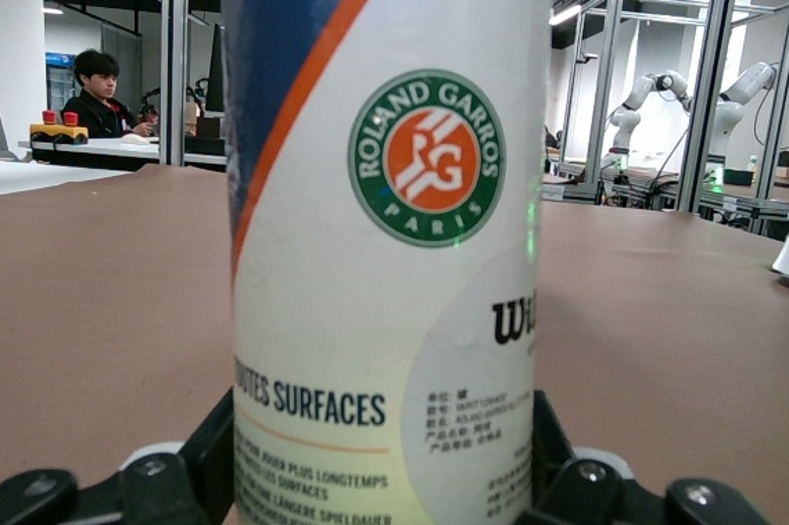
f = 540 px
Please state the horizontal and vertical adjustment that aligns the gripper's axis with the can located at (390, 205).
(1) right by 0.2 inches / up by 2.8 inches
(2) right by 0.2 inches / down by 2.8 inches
1
